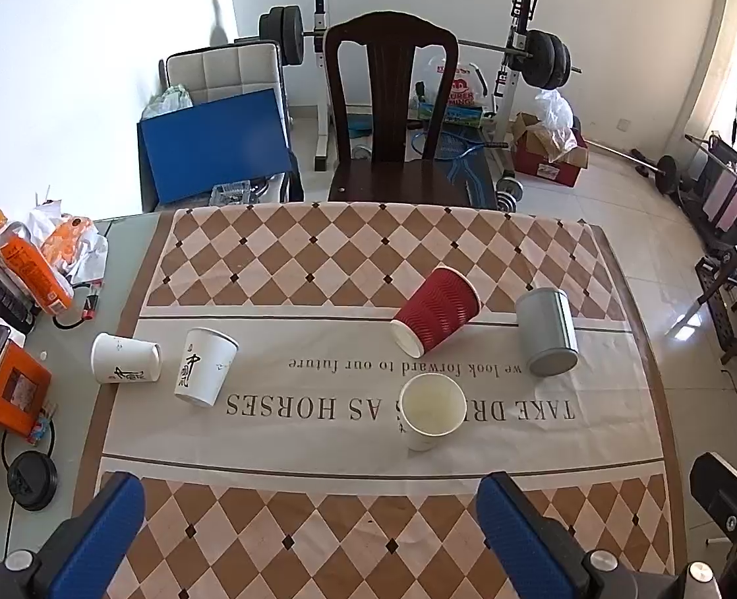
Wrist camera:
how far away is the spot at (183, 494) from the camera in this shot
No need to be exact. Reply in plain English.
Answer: It's about 43 centimeters away.
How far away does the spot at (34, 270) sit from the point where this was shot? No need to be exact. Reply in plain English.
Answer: Roughly 49 centimeters.
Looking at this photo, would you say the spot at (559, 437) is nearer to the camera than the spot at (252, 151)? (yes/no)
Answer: yes
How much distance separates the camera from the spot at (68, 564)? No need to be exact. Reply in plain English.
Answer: That's 5 centimeters.
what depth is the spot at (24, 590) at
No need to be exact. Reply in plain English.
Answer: 4 centimeters, roughly.
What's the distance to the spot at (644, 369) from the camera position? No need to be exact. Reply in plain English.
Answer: That's 59 centimeters.
